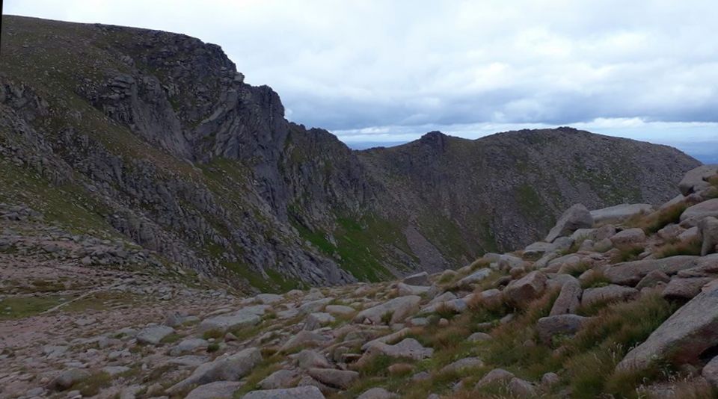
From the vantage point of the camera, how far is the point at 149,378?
44.0 ft

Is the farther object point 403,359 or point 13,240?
point 13,240

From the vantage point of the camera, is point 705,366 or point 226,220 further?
point 226,220

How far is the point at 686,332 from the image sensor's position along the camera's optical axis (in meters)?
6.91

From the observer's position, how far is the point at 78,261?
93.7ft

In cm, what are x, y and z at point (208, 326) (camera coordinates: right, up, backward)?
(-559, -473, -1825)

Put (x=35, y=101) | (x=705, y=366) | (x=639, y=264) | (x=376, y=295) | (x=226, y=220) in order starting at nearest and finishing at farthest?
(x=705, y=366) → (x=639, y=264) → (x=376, y=295) → (x=35, y=101) → (x=226, y=220)

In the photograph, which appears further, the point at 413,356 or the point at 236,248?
the point at 236,248

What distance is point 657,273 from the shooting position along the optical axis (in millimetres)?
9828

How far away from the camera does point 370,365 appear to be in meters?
11.0

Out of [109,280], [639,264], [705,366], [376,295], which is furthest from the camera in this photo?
[109,280]

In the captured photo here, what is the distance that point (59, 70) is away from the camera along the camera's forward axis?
72.9 metres

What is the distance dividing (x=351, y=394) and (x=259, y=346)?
6.24 metres

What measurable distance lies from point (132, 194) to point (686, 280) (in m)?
64.1

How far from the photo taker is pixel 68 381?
13.5 metres

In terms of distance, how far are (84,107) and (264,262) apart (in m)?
33.5

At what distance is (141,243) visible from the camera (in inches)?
1951

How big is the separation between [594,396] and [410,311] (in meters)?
8.55

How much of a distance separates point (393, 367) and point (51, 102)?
68.9m

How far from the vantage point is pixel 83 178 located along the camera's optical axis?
52.4 meters

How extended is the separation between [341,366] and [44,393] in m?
8.25

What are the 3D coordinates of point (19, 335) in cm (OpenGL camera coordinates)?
(-1351, -541, -1961)

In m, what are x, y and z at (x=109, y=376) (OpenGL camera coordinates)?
(-6.95, -4.95, -13.71)
